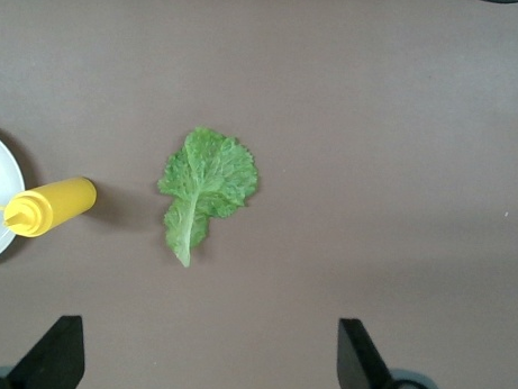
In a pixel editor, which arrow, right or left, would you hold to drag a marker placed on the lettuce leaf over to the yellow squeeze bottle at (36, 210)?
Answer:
left
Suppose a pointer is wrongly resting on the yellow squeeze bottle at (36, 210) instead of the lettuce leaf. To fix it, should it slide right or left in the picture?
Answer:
right
